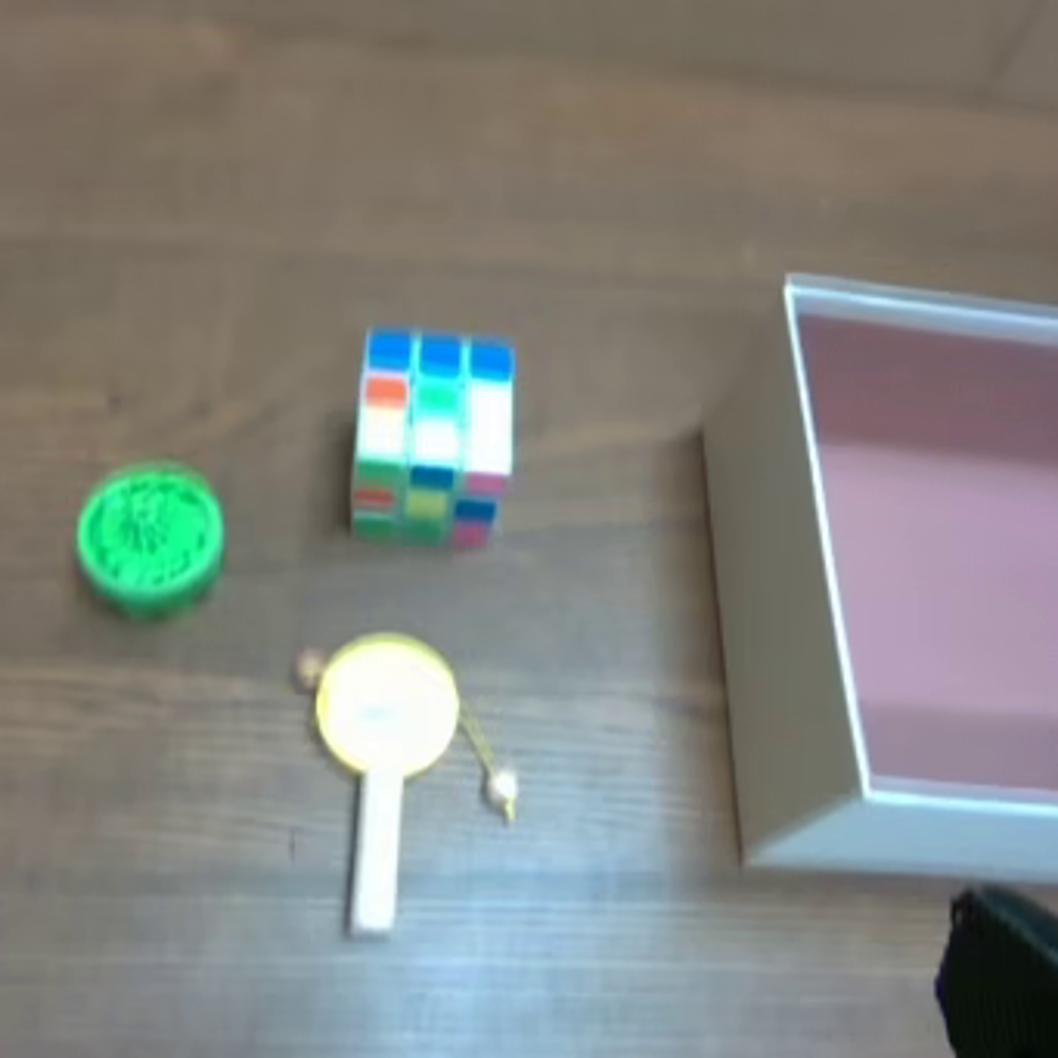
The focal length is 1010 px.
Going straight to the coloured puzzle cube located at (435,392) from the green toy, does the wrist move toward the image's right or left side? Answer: right
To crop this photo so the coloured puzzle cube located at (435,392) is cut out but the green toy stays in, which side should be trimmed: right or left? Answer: right
